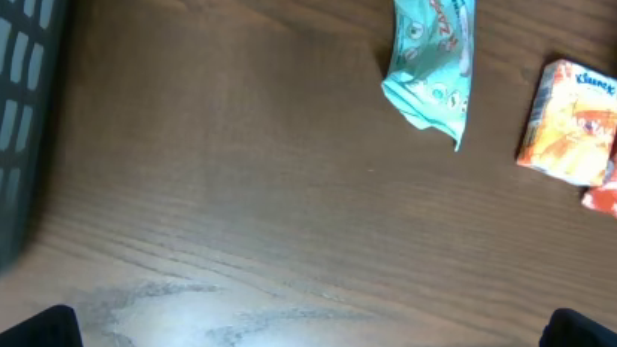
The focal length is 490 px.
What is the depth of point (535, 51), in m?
0.35
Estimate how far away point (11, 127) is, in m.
0.26
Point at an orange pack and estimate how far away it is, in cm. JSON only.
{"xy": [578, 122], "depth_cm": 31.7}
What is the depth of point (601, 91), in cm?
31.9
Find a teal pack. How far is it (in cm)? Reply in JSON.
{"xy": [434, 45], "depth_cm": 30.6}
